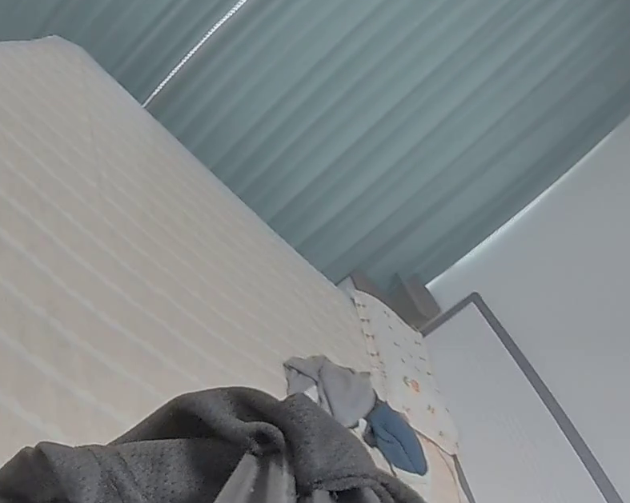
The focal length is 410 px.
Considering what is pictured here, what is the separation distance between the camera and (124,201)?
2.948ft

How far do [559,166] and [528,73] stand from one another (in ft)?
1.834

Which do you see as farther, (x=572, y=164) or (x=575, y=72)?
(x=572, y=164)

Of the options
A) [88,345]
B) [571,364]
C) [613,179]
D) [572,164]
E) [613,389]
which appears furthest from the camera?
[572,164]

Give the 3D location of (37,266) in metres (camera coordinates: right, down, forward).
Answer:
(-0.429, 0.027, 0.564)

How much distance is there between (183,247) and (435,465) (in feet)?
3.604

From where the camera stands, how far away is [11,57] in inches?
33.25

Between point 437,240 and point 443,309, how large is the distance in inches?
14.57

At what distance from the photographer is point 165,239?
94.3cm

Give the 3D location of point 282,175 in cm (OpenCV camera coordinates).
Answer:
(-14.8, -35.2, 189.9)

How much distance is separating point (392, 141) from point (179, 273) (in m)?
1.312

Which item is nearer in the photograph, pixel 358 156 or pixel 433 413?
pixel 433 413

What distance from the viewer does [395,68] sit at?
171.8 cm

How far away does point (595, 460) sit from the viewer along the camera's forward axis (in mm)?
1108

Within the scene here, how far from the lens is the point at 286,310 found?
4.088ft

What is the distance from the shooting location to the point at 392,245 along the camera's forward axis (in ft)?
7.070

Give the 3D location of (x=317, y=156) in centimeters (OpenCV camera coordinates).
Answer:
(1.3, -43.6, 187.5)

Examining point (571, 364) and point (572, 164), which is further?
point (572, 164)

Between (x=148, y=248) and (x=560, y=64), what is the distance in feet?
6.724

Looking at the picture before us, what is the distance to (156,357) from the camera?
66.9cm

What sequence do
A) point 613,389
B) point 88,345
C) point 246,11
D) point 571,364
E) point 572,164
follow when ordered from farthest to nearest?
1. point 572,164
2. point 246,11
3. point 571,364
4. point 613,389
5. point 88,345

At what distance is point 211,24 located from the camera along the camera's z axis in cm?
154.6

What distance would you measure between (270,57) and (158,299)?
4.163 ft
